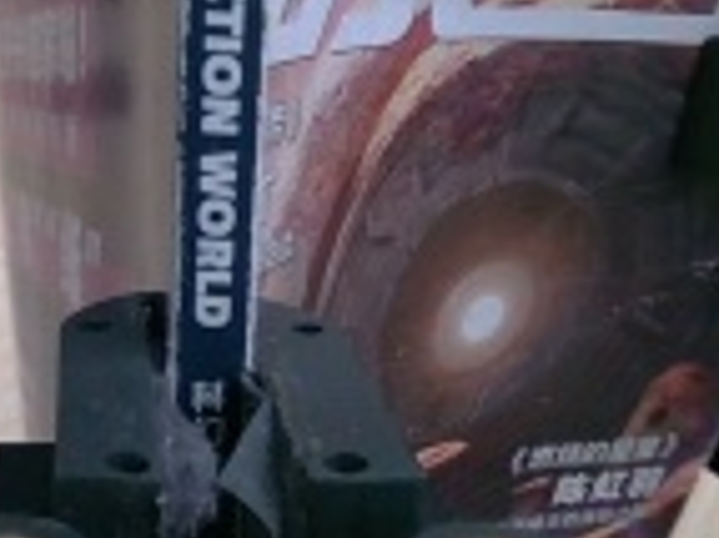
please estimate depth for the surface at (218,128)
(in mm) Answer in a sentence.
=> Looking through the camera, the surface at (218,128) is about 82 mm away.
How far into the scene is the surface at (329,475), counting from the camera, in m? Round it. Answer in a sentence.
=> The surface at (329,475) sits 0.08 m from the camera.
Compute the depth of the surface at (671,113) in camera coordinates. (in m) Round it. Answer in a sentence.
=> The surface at (671,113) has a depth from the camera of 0.20 m.
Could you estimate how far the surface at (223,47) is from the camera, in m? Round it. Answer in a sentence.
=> The surface at (223,47) lies at roughly 0.08 m from the camera.
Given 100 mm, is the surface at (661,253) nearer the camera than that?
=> no
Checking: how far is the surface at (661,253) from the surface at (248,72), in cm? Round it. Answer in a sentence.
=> The Euclidean distance from the surface at (661,253) to the surface at (248,72) measures 14 cm.
